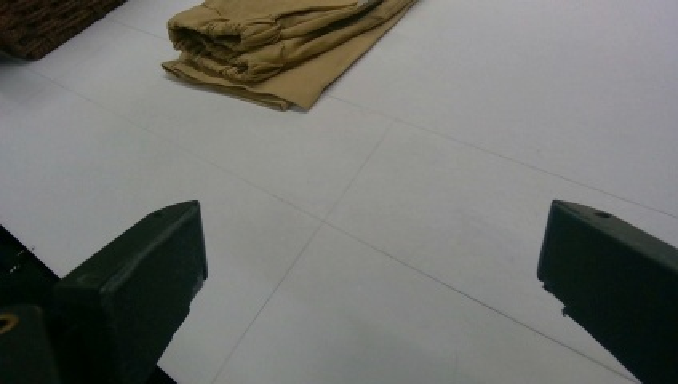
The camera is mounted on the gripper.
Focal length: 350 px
Checking: how far is the point at (x=269, y=154) from my camera right now in centimetres? Just the number.
24

Estimate the distance that separates the point at (x=18, y=152) and the point at (x=306, y=322). Answer in centimetres. Just the number.
27

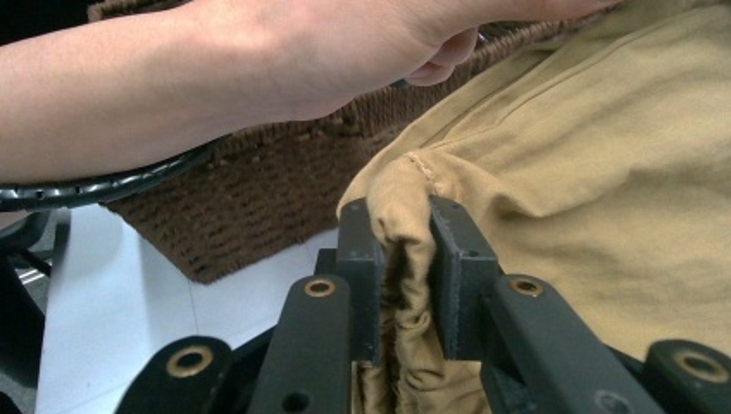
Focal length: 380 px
Checking: how far is the point at (x=431, y=207) from my camera right now in centimetres? Just the number.
10

Estimate the distance that separates the point at (x=431, y=207) and the point at (x=462, y=76). Answer in centimetres. Just the number.
17

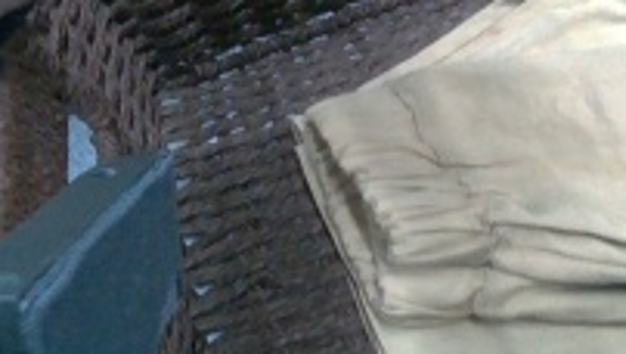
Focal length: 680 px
Checking: how far is the point at (x=404, y=256) from my camera right now in centimetres? Just the number.
21

Estimate the distance that separates the point at (x=153, y=302) and the point at (x=227, y=190). Answer in centimetres. Just the number.
22

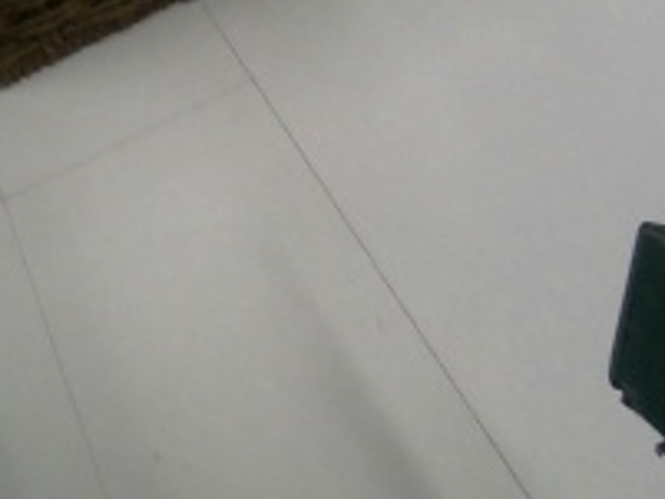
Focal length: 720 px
Checking: how far is the point at (x=560, y=457) from my camera right now in centimetres? Just the number.
18

Estimate the distance that separates the point at (x=110, y=44) and the point at (x=143, y=328). Answer in centimetres. Just the number.
11

